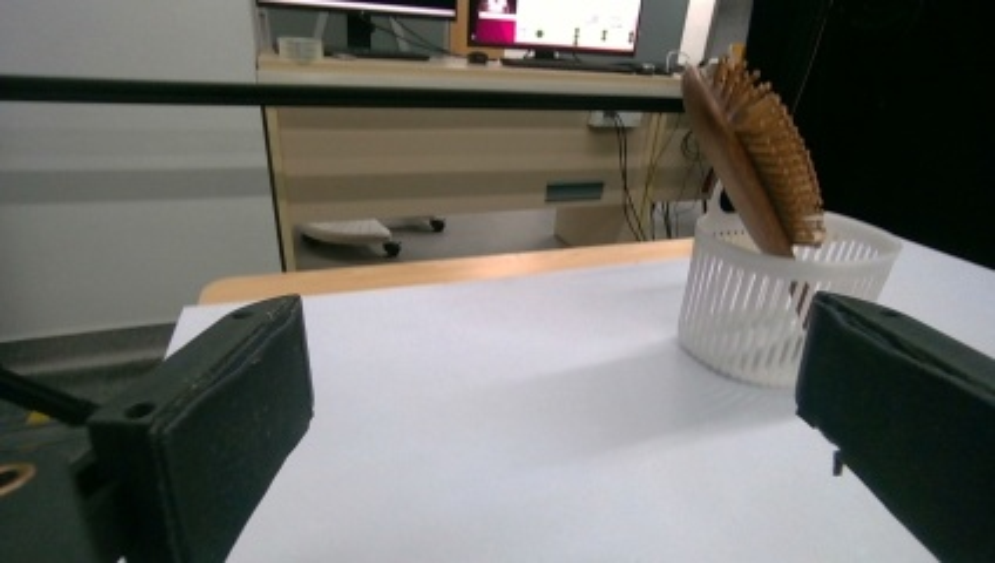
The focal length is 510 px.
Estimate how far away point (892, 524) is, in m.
0.242
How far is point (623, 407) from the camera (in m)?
0.310
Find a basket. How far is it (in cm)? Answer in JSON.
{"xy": [752, 289], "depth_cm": 31.0}
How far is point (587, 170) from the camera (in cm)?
163.4
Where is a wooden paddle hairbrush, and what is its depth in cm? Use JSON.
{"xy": [745, 127], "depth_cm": 25.7}
